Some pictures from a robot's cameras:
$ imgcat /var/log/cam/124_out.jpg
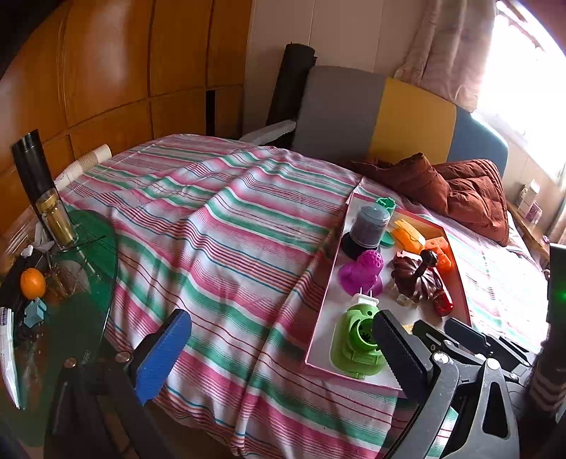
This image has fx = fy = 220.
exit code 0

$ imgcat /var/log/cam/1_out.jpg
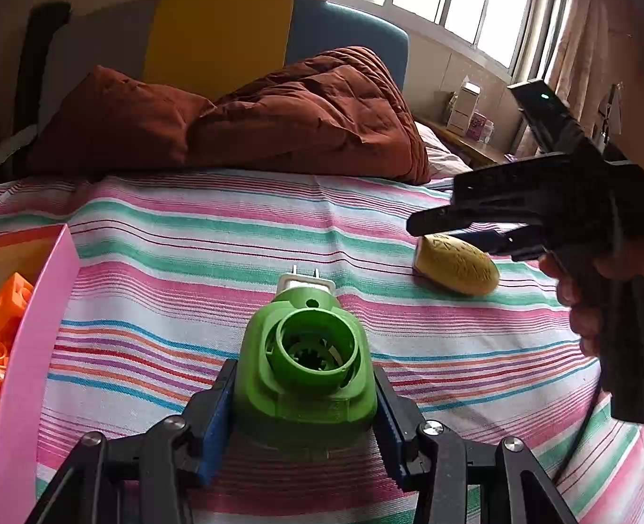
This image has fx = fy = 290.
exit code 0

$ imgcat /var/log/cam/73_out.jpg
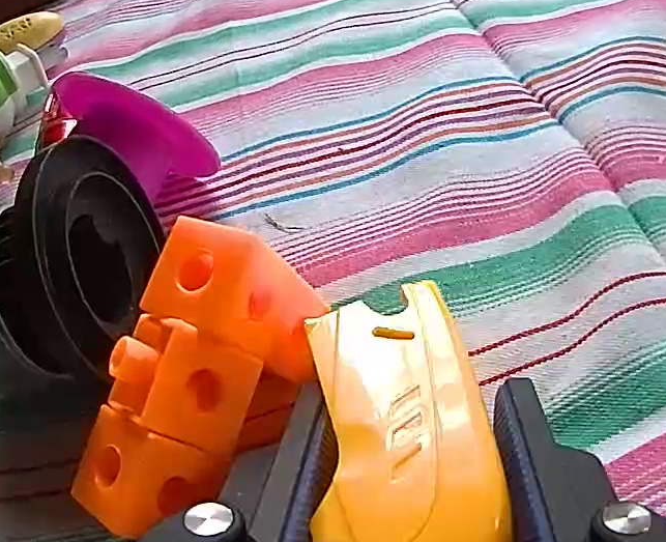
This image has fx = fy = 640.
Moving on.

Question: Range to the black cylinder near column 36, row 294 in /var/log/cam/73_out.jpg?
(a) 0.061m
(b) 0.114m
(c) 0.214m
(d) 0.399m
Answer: (b)

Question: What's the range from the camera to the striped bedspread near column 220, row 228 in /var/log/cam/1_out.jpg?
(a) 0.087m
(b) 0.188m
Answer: (b)

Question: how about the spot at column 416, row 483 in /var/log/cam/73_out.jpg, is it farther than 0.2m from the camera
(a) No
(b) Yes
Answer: (a)

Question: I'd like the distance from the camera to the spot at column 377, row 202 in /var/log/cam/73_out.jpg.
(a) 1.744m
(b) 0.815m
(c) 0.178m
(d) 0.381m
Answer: (c)

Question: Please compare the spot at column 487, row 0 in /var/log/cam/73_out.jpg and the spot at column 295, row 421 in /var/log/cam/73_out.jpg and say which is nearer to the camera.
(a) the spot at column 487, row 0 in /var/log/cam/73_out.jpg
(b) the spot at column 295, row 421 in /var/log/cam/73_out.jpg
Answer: (b)

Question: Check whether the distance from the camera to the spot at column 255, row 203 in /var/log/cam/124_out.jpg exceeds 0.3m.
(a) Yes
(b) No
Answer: (a)

